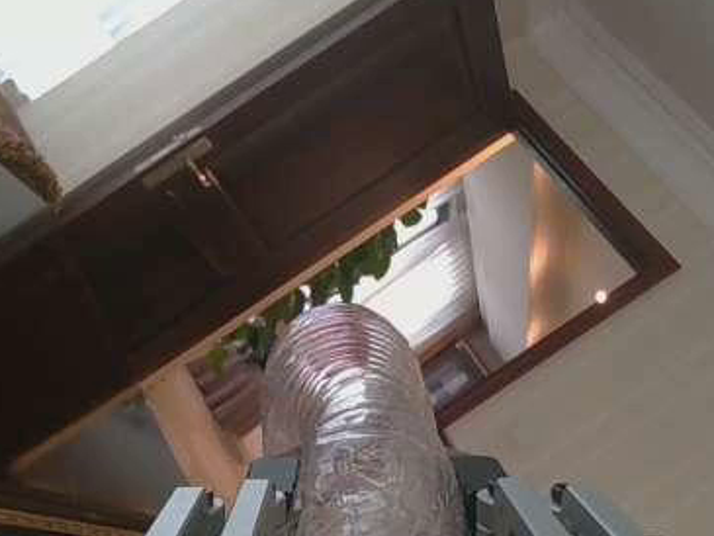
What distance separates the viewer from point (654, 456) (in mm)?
2351

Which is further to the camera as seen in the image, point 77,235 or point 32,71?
point 32,71

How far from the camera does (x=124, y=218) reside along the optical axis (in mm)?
2282

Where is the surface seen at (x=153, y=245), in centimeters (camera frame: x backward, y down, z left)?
(-240.7, -7.0, 64.1)

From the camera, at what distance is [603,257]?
276.8cm

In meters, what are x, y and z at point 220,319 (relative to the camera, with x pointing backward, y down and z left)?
(-2.691, 0.183, 0.483)

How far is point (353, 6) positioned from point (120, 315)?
121.8cm

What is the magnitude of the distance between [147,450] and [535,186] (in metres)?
2.357

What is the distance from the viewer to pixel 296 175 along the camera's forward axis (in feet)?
8.260

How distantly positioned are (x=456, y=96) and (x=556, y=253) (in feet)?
2.180

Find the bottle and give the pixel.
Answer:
(355,435)

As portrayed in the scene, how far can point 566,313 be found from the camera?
2742 mm

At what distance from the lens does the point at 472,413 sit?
8.190ft

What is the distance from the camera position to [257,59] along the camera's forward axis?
2.312 metres

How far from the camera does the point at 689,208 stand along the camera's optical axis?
2639mm

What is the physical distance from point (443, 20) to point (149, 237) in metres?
1.126
